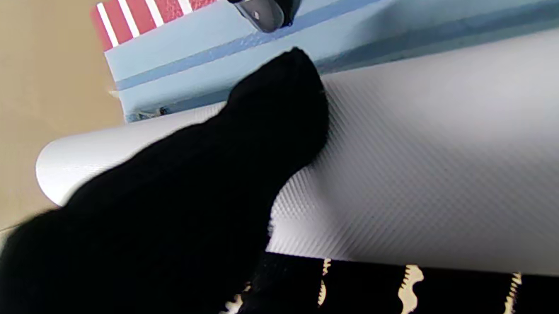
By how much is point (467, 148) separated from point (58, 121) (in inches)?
20.79

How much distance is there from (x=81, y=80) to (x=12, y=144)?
0.360 ft

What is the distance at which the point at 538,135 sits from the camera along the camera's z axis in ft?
0.223

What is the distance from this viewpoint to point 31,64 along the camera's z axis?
0.488 metres

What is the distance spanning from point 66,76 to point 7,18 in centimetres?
8.6

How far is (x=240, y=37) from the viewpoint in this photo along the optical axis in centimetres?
17.0

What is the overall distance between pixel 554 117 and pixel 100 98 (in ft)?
1.761

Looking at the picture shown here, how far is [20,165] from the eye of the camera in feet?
1.585

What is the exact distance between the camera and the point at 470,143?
0.075 metres

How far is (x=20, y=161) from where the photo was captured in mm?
483

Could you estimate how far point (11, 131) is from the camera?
48.0cm

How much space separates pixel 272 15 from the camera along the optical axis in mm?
146

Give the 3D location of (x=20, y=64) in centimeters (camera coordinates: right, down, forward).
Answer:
(-30.7, -10.9, 48.3)

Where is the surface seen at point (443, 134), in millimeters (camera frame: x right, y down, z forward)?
(34, -5, 78)

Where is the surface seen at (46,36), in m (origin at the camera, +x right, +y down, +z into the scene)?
(-0.283, -0.146, 0.494)

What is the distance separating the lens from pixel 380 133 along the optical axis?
0.087m
